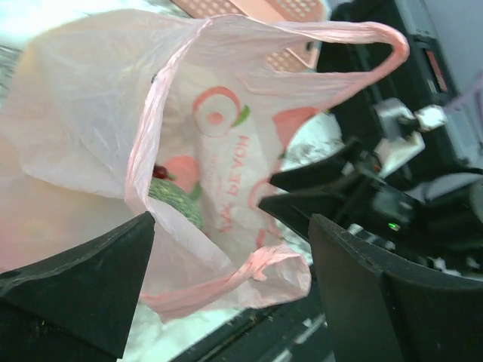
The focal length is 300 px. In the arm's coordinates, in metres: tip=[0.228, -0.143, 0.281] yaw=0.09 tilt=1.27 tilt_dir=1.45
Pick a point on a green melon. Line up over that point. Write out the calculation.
Green melon: pixel (163, 190)
Spot straight below the gripper: (115, 259)
Gap right in the image ≈ 0.016 m
Gap up in the image ≈ 0.063 m
Image right, in the arm's axes = (cos(yaw), sin(yaw)) = (cos(0.09), sin(0.09)) = (0.996, 0.090)
Image up, in the arm's axes = (-sin(yaw), cos(yaw)) = (-0.090, 0.996)
Move = gap right × image right + gap up × image up = 0.016 × (0.996, 0.090) + 0.063 × (-0.090, 0.996) = (0.010, 0.064) m
Goal = tip + move = (0.228, -0.143) + (0.010, 0.064) = (0.238, -0.079) m
Length of the move = √(0.010² + 0.064²) = 0.065 m
Lined up before moving (within 0.02 m)? 0.065 ≥ 0.02, so no
